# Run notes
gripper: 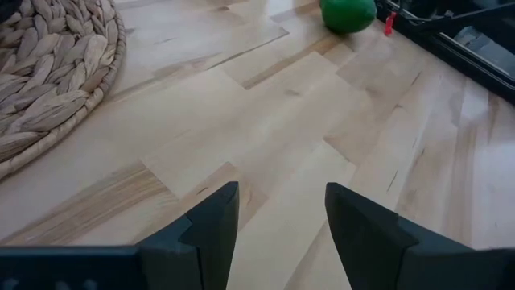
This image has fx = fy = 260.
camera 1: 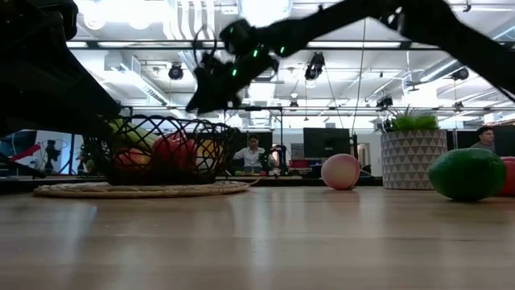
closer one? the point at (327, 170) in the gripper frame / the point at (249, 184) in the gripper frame The point at (249, 184) in the gripper frame
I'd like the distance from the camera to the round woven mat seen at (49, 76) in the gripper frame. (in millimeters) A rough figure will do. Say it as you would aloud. One hundred ninety millimetres
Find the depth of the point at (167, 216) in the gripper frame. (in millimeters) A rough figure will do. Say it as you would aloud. One hundred sixty-six millimetres
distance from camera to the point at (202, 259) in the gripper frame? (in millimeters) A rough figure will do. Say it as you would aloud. Sixty-one millimetres
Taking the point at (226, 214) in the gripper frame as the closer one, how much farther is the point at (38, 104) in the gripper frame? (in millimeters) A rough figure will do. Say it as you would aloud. Ninety-three millimetres
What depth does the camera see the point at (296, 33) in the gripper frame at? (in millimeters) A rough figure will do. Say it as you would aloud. Three hundred eighty millimetres
